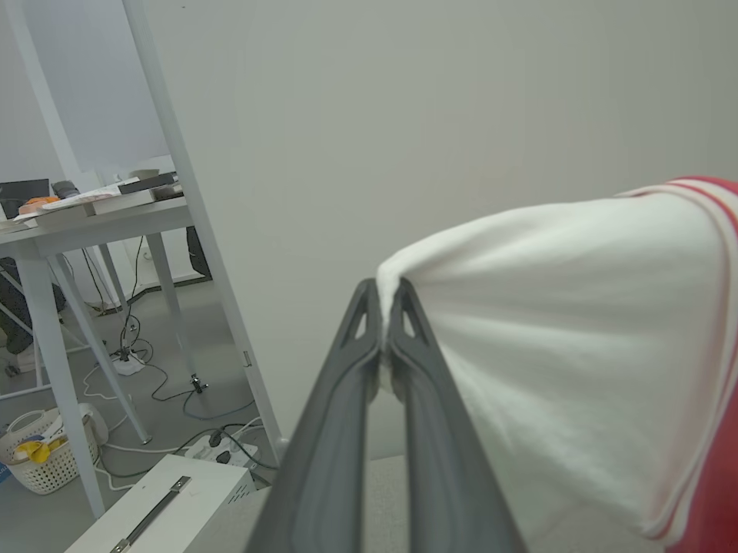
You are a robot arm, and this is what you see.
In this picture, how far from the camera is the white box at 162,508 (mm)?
Depth: 708 millimetres.
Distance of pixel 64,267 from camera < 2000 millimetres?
yes
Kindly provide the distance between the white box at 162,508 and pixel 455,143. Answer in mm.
It's about 839 millimetres.
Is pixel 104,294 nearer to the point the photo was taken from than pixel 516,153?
no
